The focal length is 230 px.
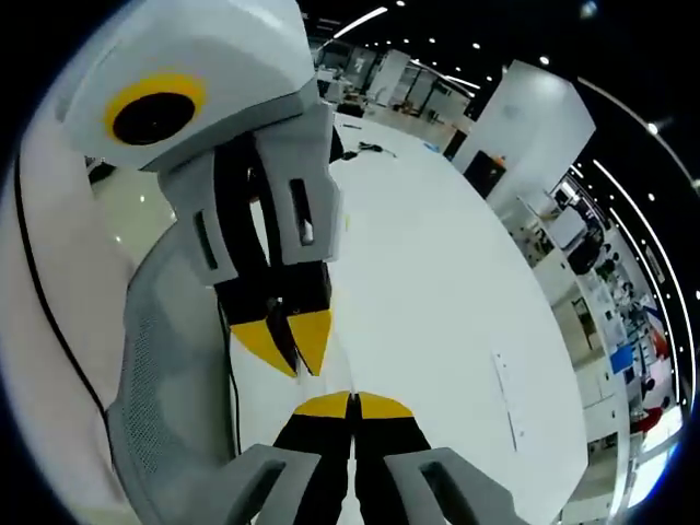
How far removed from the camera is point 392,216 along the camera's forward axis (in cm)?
66.7

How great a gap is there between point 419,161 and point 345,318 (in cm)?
107.9

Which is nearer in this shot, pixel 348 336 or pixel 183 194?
pixel 183 194

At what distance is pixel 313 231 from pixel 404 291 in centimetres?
44.3

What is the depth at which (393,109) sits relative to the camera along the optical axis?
4.930 metres

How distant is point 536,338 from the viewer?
59.9 cm

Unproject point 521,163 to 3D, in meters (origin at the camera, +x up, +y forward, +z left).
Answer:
(1.307, 1.799, -1.881)

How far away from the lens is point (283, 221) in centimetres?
8.5

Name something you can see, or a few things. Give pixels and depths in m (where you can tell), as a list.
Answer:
- white worktop (438, 284): 0.560 m
- clear plastic zip bag (335, 366)

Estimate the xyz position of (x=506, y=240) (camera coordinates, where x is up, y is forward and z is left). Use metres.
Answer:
(0.203, 0.943, -0.767)

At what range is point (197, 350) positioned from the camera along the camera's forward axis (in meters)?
0.266

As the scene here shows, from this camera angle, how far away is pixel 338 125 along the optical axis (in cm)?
108.8

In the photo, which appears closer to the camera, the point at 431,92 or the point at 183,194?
the point at 183,194

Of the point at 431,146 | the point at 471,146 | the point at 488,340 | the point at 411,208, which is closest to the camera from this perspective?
the point at 488,340

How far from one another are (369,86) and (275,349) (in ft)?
21.460

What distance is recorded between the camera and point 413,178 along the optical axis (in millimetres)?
916

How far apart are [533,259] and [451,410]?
3174 millimetres

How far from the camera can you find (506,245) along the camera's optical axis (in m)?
0.904
